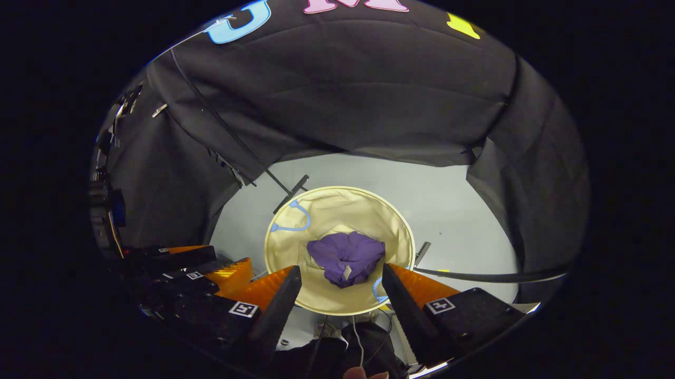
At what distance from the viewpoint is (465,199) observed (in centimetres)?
77.8

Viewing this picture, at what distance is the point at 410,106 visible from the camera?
59.3 cm

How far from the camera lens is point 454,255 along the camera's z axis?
65.8 cm

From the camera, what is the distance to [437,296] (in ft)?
0.243

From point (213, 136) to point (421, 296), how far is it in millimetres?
1125

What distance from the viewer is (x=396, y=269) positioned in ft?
0.441

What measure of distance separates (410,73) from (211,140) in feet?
3.559

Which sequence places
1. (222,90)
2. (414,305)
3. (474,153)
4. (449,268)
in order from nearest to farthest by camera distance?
(414,305), (222,90), (449,268), (474,153)

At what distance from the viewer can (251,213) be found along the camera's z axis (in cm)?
100.4

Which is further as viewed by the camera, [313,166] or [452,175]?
[313,166]

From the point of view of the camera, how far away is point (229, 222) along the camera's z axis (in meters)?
1.001

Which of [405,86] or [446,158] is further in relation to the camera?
[446,158]

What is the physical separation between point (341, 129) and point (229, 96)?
0.600 metres

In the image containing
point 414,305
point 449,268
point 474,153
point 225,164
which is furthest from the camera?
point 225,164

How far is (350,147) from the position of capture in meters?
0.911

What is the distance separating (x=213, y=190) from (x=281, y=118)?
2.786ft

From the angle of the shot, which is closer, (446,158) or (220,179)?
(446,158)

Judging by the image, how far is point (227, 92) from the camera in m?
0.506

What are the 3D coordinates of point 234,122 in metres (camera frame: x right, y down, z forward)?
(-0.552, -0.431, 0.699)

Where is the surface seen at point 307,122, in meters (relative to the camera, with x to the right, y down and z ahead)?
(-0.151, -0.390, 0.737)

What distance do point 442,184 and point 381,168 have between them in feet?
1.267

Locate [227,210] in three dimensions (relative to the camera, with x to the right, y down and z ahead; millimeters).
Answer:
(-837, 142, 1064)

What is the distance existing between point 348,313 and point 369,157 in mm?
964
